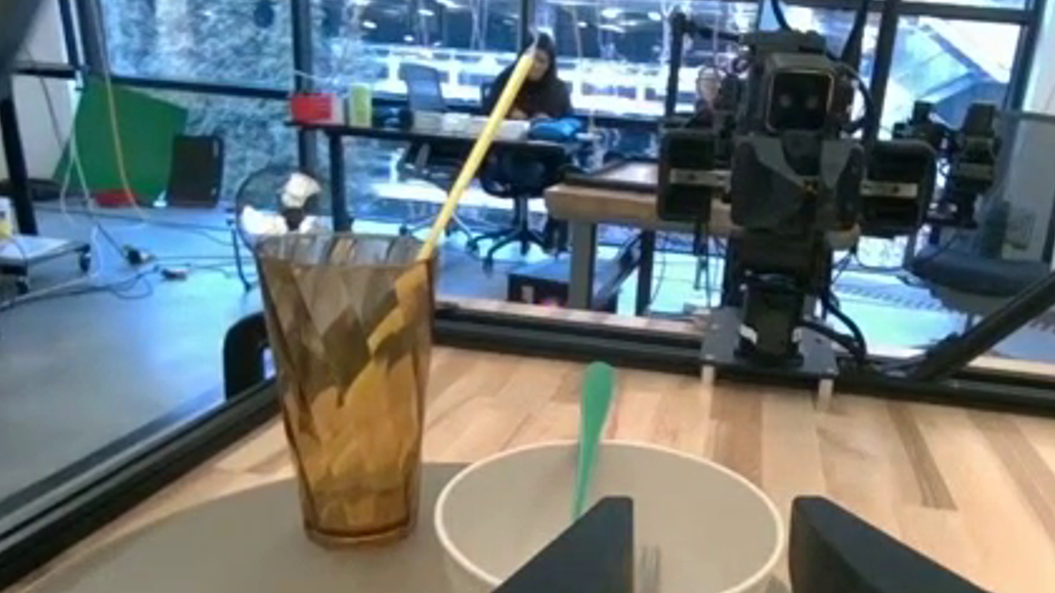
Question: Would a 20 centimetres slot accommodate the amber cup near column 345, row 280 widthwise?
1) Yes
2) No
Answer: 1)

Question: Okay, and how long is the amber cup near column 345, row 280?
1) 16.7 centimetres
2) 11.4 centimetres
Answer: 1)

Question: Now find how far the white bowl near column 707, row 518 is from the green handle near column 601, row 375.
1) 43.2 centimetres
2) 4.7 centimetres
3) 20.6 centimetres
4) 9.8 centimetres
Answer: 4)

